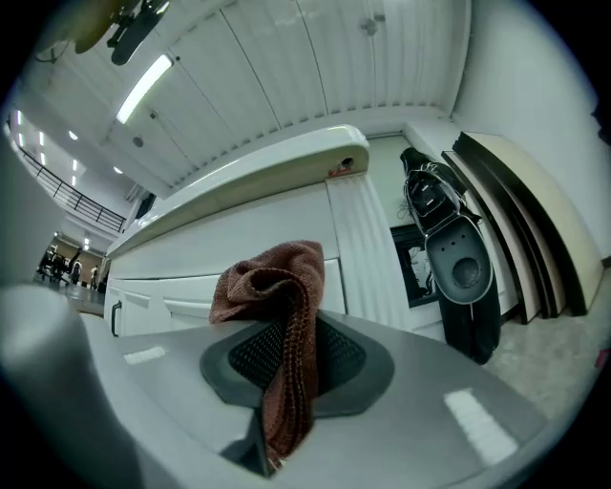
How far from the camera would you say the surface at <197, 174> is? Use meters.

2.34 m

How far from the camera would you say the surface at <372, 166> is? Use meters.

1.55 m

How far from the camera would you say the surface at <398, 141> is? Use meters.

1.57 m

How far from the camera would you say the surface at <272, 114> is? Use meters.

1.66 m

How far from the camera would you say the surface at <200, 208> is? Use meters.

0.19 m

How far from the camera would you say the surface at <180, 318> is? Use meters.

0.15 m

